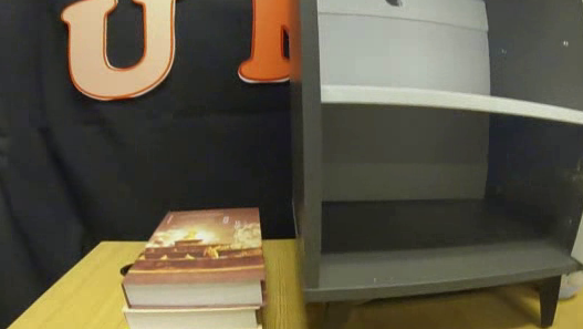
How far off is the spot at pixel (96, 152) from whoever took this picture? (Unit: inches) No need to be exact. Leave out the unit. 31
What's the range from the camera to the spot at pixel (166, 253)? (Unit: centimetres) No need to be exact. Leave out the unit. 46
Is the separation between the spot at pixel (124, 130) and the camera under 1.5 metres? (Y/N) Y
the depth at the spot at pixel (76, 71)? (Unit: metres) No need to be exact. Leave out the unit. 0.74
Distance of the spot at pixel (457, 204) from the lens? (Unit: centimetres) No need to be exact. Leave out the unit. 60
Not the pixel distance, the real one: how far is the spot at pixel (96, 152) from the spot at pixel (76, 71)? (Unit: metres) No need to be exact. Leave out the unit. 0.24
